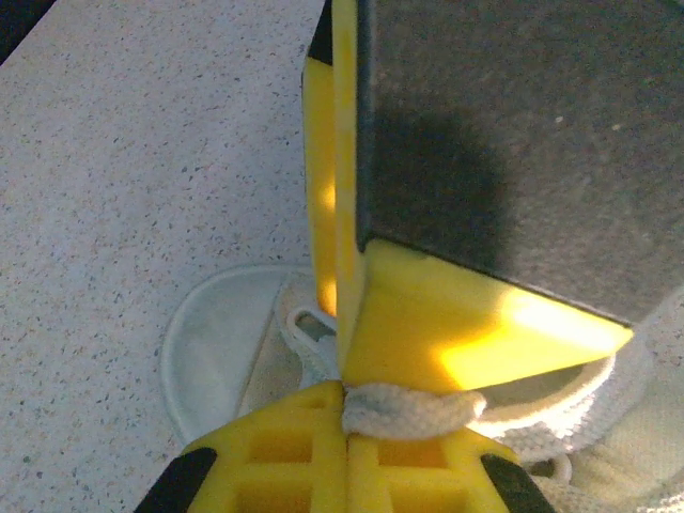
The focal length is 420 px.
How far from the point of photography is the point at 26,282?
0.249 m

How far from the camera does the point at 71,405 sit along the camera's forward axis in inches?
8.14

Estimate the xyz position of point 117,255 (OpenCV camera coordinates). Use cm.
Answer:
(-13.0, 0.0, 23.8)

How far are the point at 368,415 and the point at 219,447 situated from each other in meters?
0.024

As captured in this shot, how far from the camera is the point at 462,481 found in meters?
0.057

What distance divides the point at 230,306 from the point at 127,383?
3.89 inches

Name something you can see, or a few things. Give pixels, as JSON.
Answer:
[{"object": "thick white lace", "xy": [415, 413]}]

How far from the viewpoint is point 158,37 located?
317 mm

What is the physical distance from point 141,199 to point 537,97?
0.840ft

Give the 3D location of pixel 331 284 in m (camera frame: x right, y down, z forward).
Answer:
(-0.002, 0.007, 0.103)

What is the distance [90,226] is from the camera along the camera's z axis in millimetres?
254

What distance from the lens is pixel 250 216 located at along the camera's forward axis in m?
0.225

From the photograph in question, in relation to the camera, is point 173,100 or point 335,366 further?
point 173,100

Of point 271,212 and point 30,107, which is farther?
point 30,107

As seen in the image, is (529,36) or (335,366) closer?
(529,36)

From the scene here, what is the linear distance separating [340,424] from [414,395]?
0.015 meters

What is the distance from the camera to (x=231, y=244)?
0.221 meters

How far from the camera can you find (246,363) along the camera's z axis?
0.450 ft
